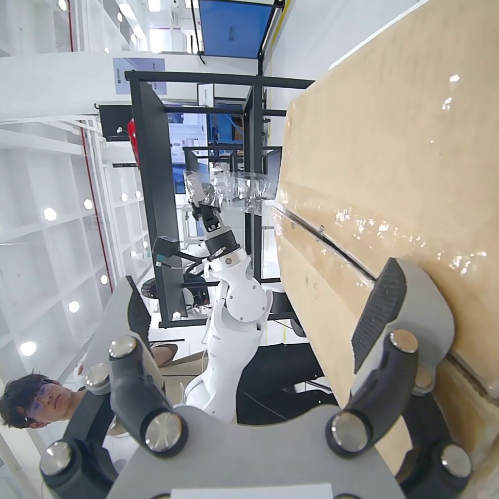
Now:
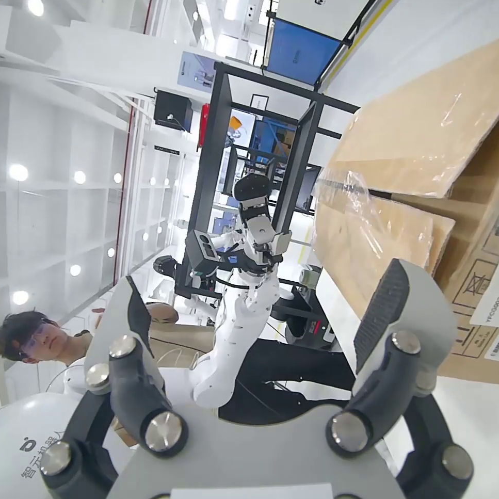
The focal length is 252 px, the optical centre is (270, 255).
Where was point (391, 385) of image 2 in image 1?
on the gripper
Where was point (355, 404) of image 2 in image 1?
on the gripper
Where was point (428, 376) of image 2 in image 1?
on the gripper
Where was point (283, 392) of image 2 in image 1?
[299, 396]
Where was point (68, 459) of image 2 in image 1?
on the gripper
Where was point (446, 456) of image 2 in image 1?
on the gripper
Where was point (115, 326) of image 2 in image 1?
on the gripper
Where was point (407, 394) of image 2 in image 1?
on the gripper
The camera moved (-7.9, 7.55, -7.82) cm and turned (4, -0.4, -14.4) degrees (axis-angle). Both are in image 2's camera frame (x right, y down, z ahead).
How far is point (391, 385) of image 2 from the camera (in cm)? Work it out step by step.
Same point in image 1: it moves with the camera, so can't triangulate
Depth ~ 6.5 cm
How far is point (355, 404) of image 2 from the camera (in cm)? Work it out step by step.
Same point in image 1: it moves with the camera, so can't triangulate
Depth ~ 6.5 cm
